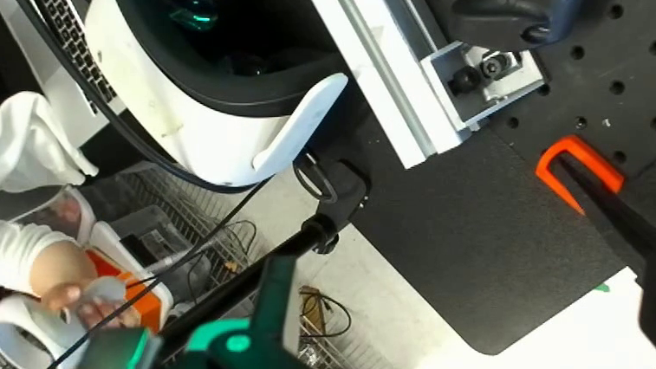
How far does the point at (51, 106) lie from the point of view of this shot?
37.6 in
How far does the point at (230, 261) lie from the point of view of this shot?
71.8 in
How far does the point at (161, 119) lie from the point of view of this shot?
15.4 in
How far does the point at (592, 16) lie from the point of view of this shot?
11.9 in
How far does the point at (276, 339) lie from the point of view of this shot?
4.8 in
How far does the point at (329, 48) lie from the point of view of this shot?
16.3 in
